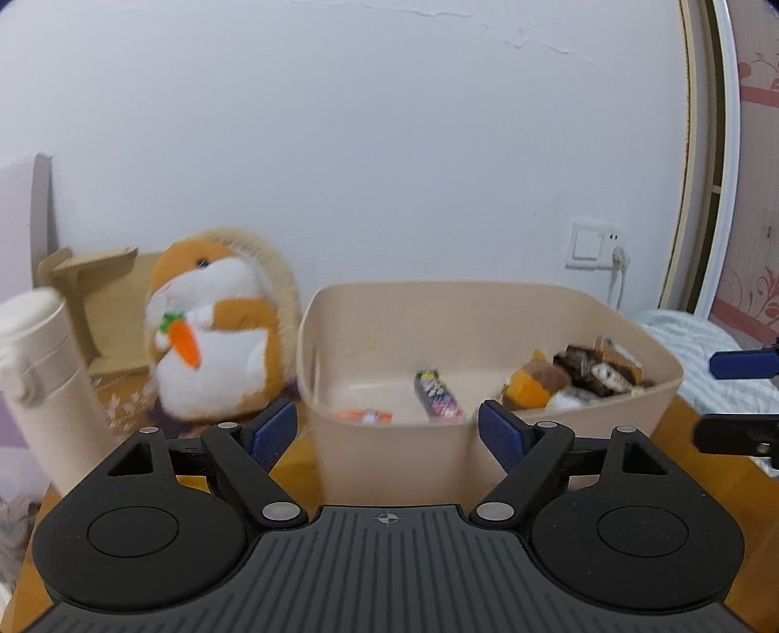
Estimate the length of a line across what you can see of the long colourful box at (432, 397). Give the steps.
Real span ≈ 2.9 cm
Edge pixels: (422, 404), (448, 388)
Span in the image = √((448 - 422)² + (404 - 388)²) = 31 px
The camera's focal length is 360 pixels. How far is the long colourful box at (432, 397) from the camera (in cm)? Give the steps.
Depth = focal length · real span / span in the image = 360 · 2.9 / 31 = 33.7 cm
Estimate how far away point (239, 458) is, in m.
0.079
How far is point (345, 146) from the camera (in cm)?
40.8
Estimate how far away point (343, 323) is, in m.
0.354
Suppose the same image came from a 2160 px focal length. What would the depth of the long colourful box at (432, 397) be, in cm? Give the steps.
Depth = focal length · real span / span in the image = 2160 · 2.9 / 31 = 202.1 cm
